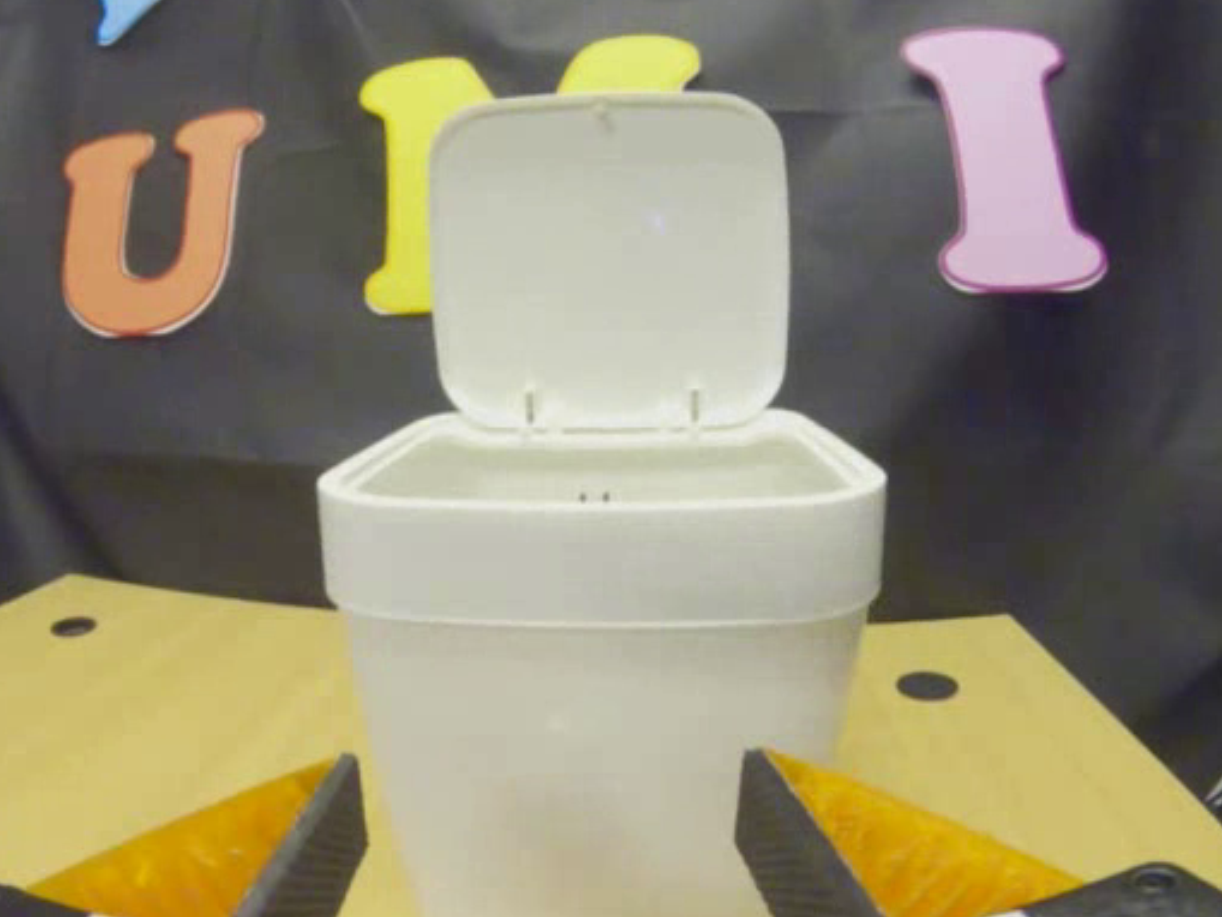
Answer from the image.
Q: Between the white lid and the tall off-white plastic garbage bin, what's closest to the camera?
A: the tall off-white plastic garbage bin
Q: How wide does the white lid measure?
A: 193 mm
